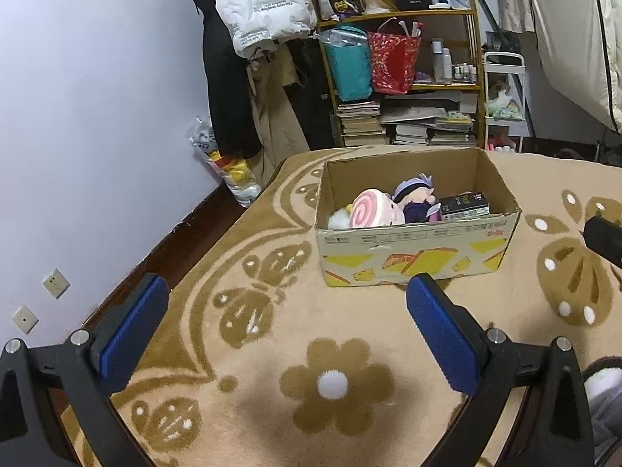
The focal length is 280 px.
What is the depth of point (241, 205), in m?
1.442
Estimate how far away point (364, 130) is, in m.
1.240
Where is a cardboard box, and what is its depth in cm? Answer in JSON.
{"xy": [463, 247], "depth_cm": 28.0}
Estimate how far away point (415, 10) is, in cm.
87.7
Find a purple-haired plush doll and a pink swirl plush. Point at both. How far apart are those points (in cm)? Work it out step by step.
Purple-haired plush doll: pixel (415, 197), depth ≈ 34.7 cm
Pink swirl plush: pixel (374, 210), depth ≈ 31.0 cm
Offset across the image ≈ 7.1 cm
Depth offset = 34.7 − 31.0 = 3.7 cm
Distance = √(offset across the image² + depth offset²) = √(7.1² + 3.7²) = 8.0 cm
